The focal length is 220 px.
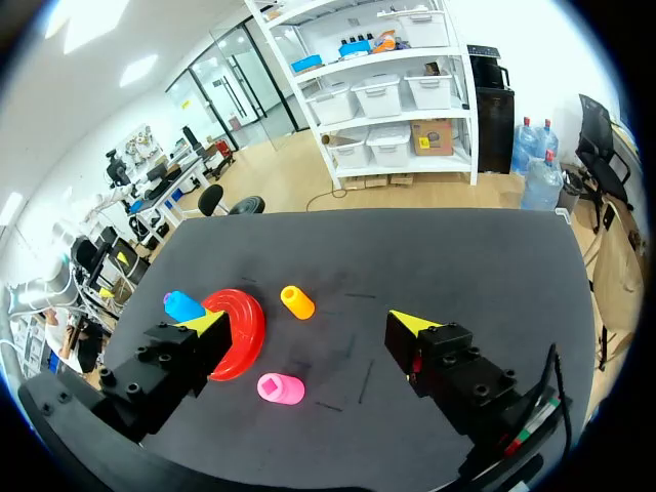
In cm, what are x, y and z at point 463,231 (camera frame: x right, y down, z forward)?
(23.9, -1.4, 29.2)

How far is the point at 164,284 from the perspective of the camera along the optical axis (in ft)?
1.740

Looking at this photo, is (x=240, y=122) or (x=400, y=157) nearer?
(x=400, y=157)

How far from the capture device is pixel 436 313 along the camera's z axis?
9.22 inches

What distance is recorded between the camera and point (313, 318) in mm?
302

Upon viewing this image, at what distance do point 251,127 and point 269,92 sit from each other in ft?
2.758

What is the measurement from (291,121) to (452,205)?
3.083 m

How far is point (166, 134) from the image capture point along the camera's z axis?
3705 mm

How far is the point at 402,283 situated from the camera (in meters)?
0.284

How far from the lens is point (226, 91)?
326.5 centimetres

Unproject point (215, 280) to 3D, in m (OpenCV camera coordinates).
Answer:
(-0.225, 0.092, 0.447)

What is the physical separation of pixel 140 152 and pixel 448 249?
5157 mm

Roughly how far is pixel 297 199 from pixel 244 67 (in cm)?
307.3

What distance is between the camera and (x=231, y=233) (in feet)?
1.809

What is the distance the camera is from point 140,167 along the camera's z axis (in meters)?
3.221

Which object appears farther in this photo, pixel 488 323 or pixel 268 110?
pixel 268 110

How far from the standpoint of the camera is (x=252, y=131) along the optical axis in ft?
12.565

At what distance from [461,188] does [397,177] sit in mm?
504

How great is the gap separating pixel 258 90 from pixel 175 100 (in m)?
2.318

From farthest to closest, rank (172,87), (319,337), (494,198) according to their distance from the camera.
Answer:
(172,87)
(494,198)
(319,337)

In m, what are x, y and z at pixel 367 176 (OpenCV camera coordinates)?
(0.408, -0.496, 1.632)

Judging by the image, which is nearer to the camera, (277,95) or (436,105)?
(436,105)

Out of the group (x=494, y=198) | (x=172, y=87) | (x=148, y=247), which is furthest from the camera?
(x=172, y=87)
